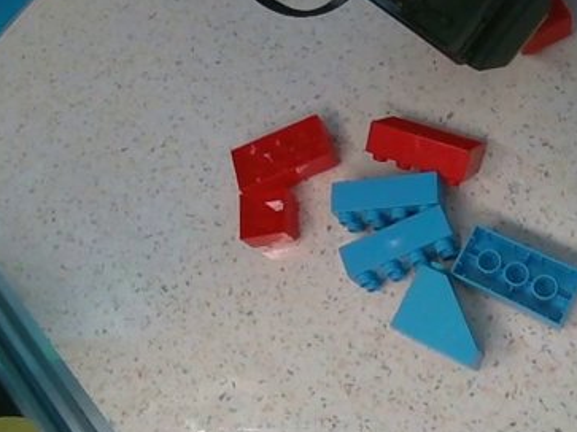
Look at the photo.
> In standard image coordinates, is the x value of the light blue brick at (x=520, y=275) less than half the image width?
No.
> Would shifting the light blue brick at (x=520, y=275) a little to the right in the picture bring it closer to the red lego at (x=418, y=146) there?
No.
